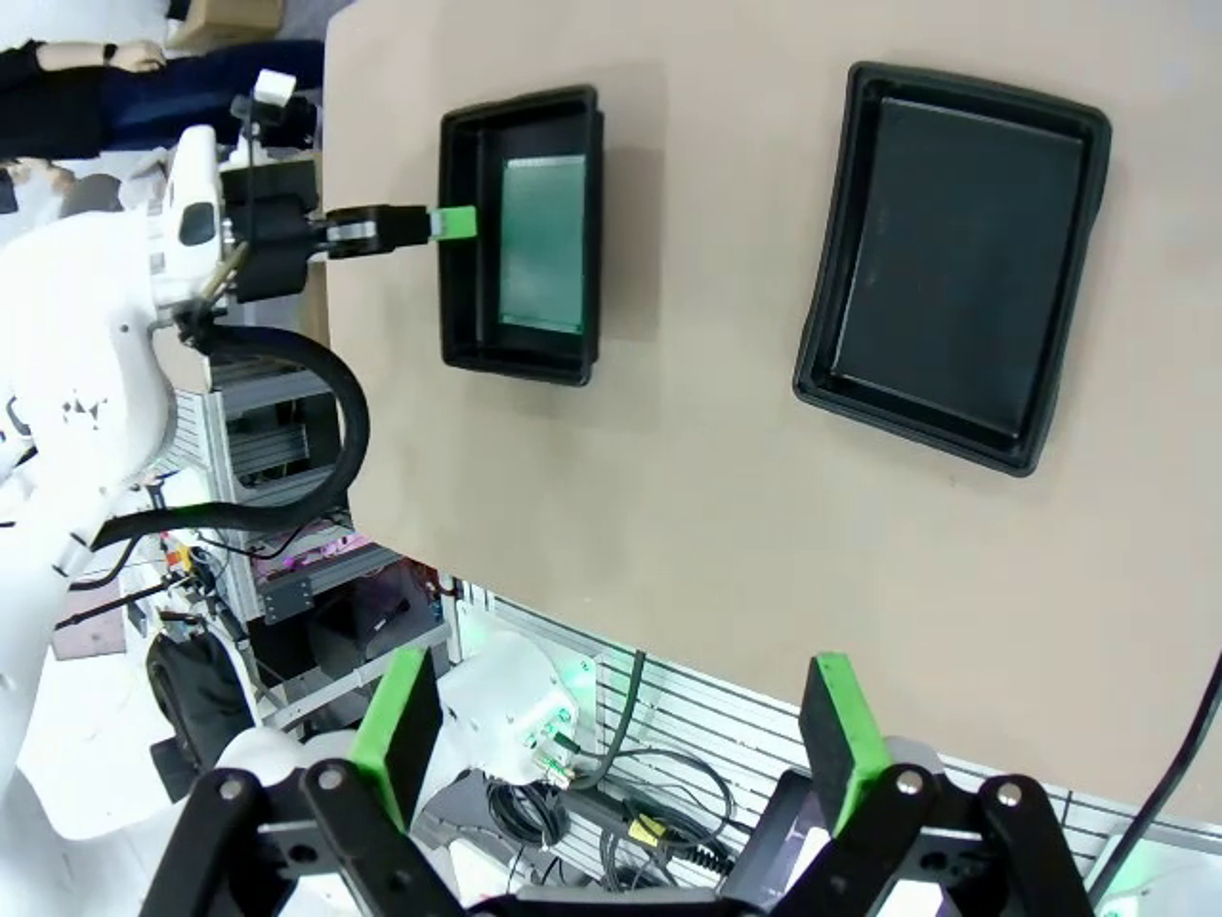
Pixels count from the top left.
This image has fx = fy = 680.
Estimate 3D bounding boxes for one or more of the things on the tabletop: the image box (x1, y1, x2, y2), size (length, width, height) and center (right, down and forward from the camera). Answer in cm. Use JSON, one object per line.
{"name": "black plastic tray", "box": [794, 63, 1111, 476], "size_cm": [19.0, 13.6, 3.0], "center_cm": [17.7, -10.3, 31.0]}
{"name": "black plastic tray", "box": [437, 86, 603, 386], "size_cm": [19.3, 13.8, 5.3], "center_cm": [-5.1, -15.4, 45.9]}

